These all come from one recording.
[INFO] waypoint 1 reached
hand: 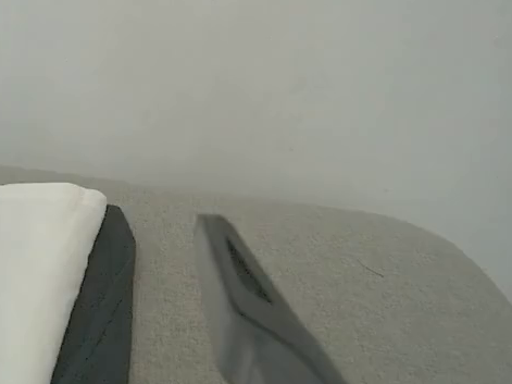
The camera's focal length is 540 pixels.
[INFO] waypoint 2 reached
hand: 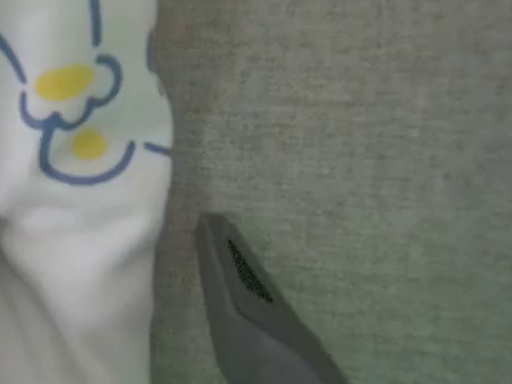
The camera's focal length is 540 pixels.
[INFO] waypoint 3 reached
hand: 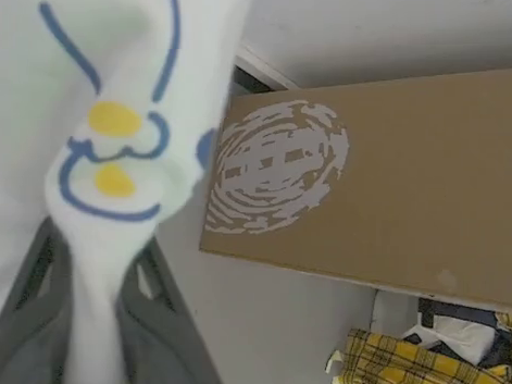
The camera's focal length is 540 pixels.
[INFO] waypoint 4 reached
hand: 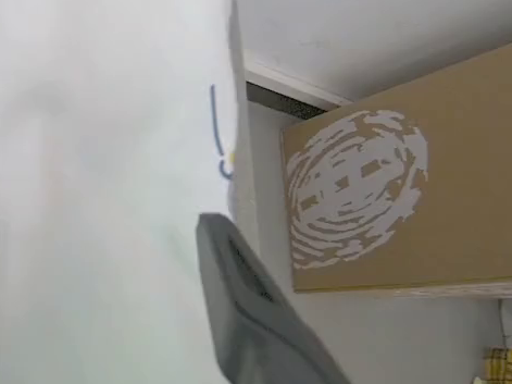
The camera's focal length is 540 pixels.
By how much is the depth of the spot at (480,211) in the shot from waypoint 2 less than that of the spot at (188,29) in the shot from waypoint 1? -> 0.376 meters
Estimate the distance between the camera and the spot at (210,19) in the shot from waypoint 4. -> ~0.229 meters
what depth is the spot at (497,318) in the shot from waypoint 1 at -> ~0.432 meters
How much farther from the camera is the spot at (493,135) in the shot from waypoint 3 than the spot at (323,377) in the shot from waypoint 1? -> 0.552 meters
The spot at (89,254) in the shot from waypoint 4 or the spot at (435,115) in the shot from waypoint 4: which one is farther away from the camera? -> the spot at (435,115) in the shot from waypoint 4
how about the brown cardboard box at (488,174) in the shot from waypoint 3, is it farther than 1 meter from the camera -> no
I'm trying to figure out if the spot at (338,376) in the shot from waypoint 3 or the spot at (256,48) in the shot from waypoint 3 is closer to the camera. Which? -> the spot at (256,48) in the shot from waypoint 3
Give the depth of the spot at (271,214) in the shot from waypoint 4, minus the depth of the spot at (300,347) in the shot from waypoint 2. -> 0.692 meters
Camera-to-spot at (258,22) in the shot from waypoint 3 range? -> ~0.685 meters
